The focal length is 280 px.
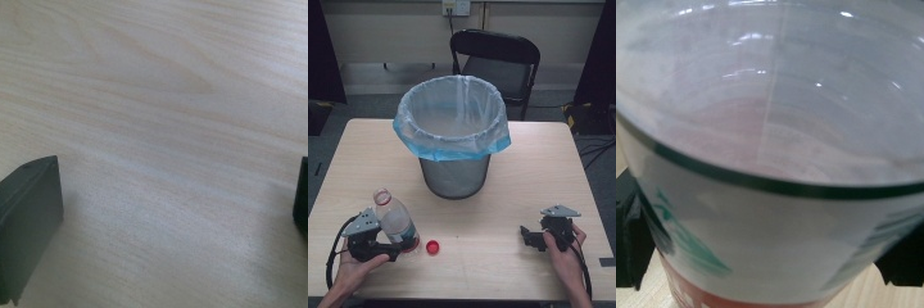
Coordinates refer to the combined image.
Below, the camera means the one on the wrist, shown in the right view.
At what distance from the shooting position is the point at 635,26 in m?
0.122

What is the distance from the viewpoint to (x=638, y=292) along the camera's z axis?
13.1cm

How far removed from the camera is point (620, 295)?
0.400ft

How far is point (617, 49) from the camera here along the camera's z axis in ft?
0.371

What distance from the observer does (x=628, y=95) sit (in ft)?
0.328

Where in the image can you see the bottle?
(788,146)
